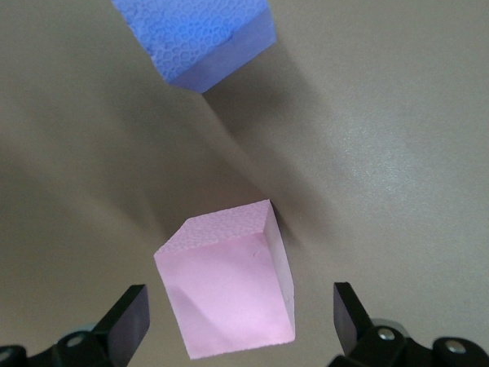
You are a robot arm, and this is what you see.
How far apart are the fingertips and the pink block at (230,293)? About 1.0 cm.
